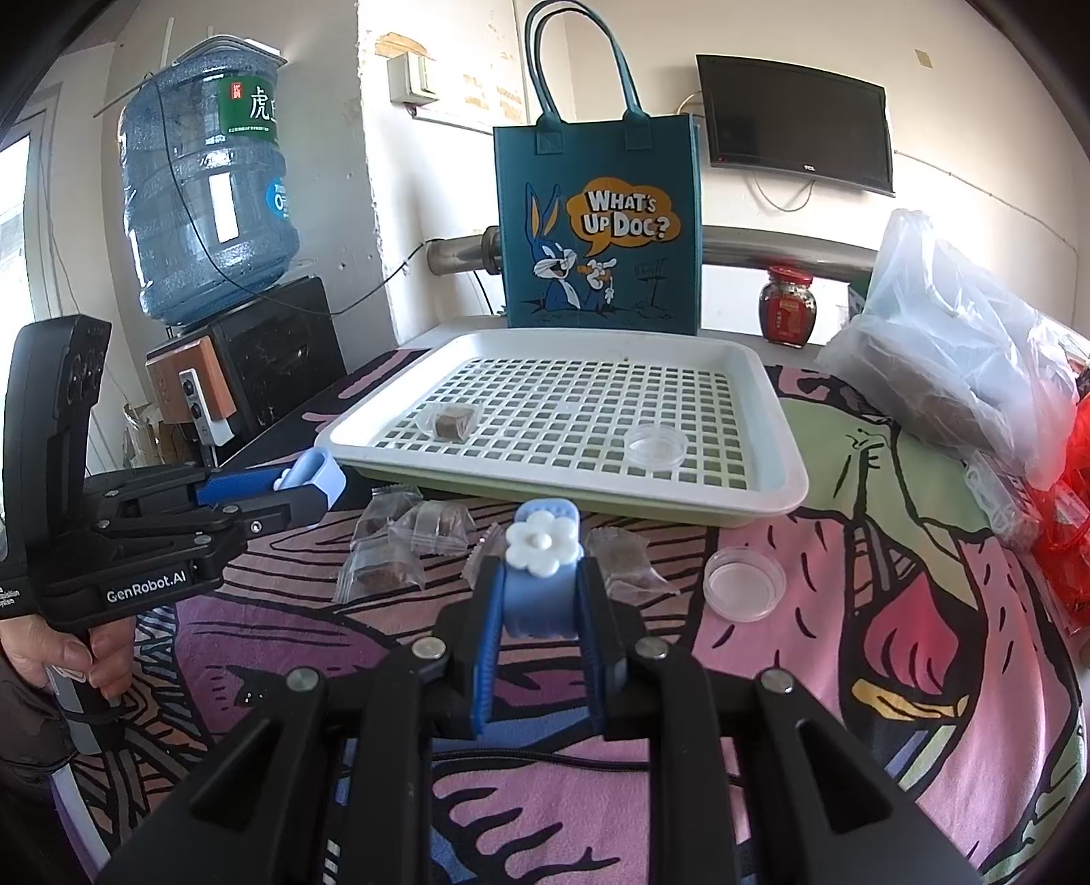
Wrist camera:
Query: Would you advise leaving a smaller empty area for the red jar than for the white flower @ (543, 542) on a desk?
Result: no
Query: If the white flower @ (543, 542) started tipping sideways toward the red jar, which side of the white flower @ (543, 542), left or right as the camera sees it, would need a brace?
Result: right
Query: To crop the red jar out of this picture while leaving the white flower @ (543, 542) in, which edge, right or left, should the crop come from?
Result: right
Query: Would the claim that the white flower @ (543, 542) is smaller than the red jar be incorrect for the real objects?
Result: no
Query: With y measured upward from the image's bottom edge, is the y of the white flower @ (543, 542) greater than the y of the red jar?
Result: no
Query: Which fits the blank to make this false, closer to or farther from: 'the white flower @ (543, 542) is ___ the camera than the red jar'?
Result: farther from
